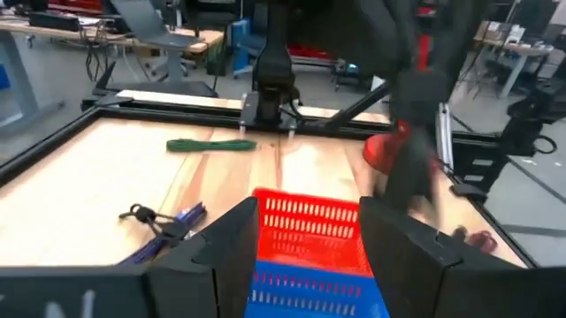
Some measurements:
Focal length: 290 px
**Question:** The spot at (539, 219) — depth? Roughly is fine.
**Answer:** 6 feet

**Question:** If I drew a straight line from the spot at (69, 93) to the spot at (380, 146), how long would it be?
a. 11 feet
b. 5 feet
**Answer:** a

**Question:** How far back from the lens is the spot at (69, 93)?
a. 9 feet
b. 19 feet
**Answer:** a

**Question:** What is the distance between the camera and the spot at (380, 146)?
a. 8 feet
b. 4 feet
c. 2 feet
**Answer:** c

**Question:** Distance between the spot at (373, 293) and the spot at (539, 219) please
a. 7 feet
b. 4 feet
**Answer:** a

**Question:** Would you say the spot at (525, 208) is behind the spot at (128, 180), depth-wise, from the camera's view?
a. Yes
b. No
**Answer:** a

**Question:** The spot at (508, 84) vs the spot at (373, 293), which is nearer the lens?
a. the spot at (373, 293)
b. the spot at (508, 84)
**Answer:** a

